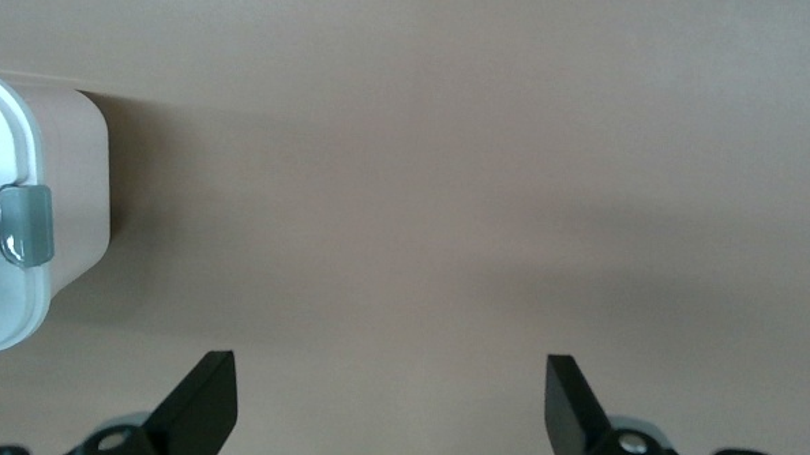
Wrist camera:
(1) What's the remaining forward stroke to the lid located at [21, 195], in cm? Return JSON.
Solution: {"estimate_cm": 25.0}
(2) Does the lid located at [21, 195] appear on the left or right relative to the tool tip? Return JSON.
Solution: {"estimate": "left"}
